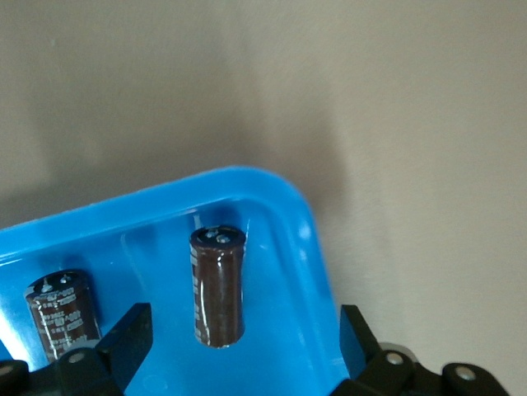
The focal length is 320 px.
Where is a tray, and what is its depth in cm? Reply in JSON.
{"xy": [128, 239], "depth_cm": 18.6}
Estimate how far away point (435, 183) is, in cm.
18.0
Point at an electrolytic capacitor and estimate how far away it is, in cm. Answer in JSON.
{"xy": [216, 247], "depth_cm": 15.3}
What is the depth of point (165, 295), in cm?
19.8
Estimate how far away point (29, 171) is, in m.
0.18
